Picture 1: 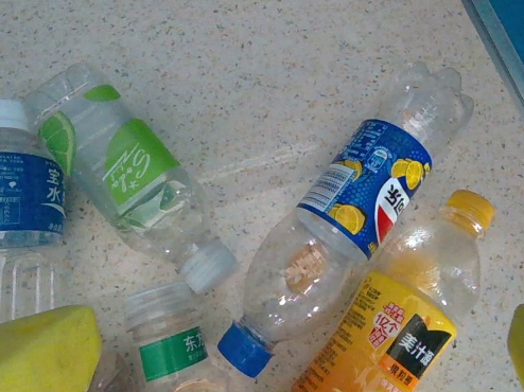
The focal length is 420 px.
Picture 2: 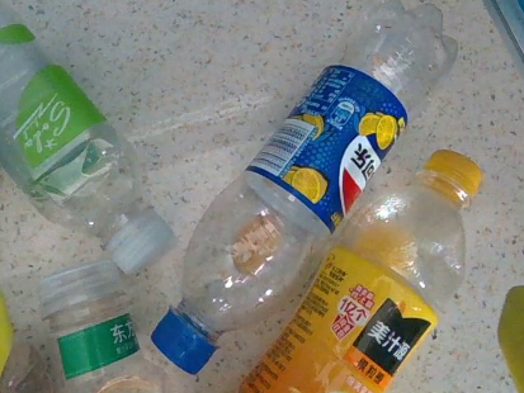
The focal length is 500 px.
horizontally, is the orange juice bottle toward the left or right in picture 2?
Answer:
Right.
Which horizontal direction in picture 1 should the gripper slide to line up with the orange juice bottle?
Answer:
Right.
